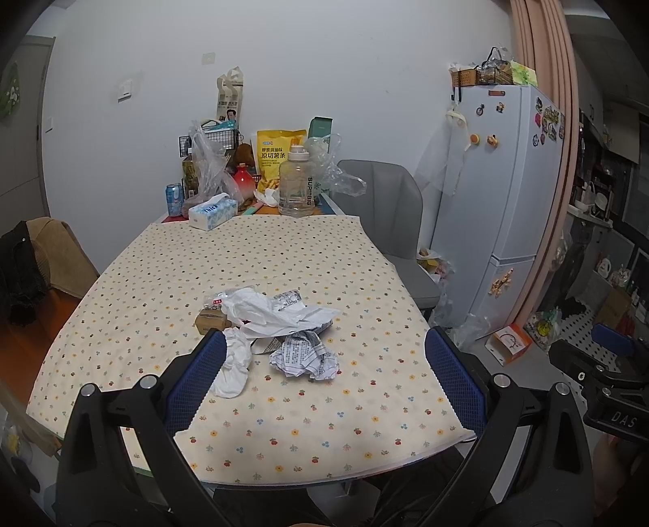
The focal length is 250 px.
Prompt: How far apart are the surface at (456, 441) and the surface at (264, 249) in real space, point to point?
A. 533mm
B. 807mm
Response: A.

Prompt: Quick check: how far is the surface at (498, 213) from the surface at (517, 313)?
A. 357mm
B. 1635mm
C. 764mm
Response: C.

Prompt: distance from the surface at (343, 327) to the surface at (332, 332)?
A. 10mm
B. 20mm
Response: B.

